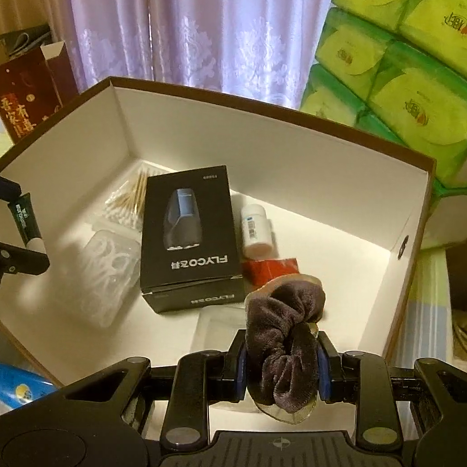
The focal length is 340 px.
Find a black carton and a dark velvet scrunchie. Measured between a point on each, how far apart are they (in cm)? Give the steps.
Black carton: pixel (190, 266), depth ≈ 24.8 cm
Dark velvet scrunchie: pixel (282, 374), depth ≈ 11.1 cm
Difference across the image ≈ 7.7 cm
Depth difference = 24.8 − 11.1 = 13.7 cm
Straight-line distance = √(difference across the image² + depth difference²) = √(7.7² + 13.7²) = 15.7 cm
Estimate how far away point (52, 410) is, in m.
0.055
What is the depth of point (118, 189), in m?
0.341
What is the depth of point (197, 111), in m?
0.287
